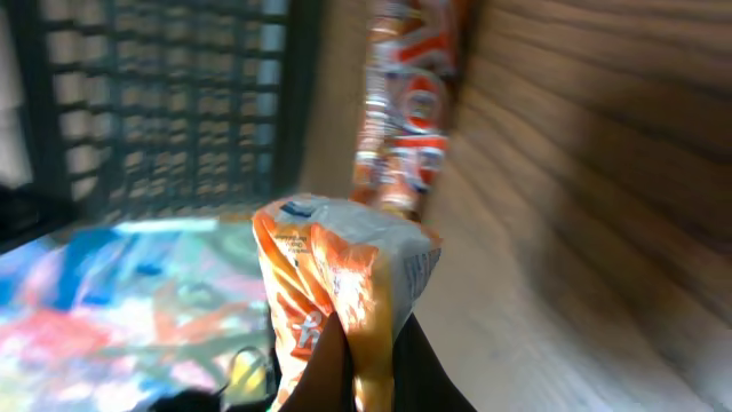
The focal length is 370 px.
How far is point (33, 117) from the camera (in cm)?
34.0
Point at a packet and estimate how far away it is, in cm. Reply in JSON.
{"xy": [349, 258], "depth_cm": 7.1}
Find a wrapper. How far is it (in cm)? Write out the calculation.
Position in the image: (413, 68)
Edge pixels: (366, 96), (448, 110)
Size in the image = √((448 − 366)² + (110 − 96)²) = 83 px
Real size ≈ 3.9 cm
Distance = focal length × real size / size in the image = 370 × 3.9 / 83 = 17.4 cm
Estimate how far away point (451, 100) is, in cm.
17.4
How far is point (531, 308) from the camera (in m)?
0.132
